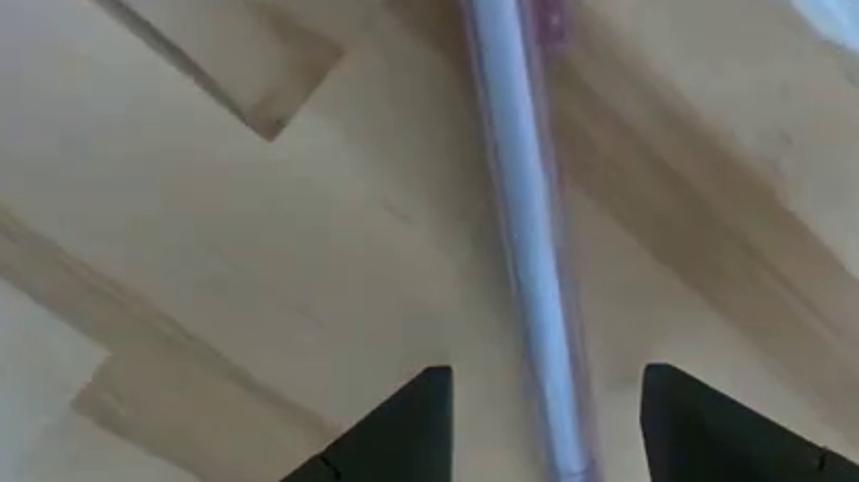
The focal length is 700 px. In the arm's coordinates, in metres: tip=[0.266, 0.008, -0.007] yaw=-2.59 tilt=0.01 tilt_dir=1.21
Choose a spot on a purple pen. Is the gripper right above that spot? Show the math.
Purple pen: at (512, 35)
Spot straight below the gripper: (566, 399)
Gap right in the picture ≈ -0.009 m
Gap up in the picture ≈ 0.055 m
Picture right, in the arm's axes = (cos(yaw), sin(yaw)) = (cos(-2.59), sin(-2.59)) = (-0.852, -0.524)
Picture up, in the arm's axes = (-sin(yaw), cos(yaw)) = (0.524, -0.852)
Move = gap right · picture right + gap up · picture up = -0.009 · (-0.852, -0.524) + 0.055 · (0.524, -0.852) = (0.036, -0.042) m
Goal = tip + move = (0.266, 0.008) + (0.036, -0.042) = (0.302, -0.034) m
Distance to move = √(0.036² + (-0.042)²) = 0.055 m
Lined up (within 0.02 m)? 0.055 ≥ 0.02, so no
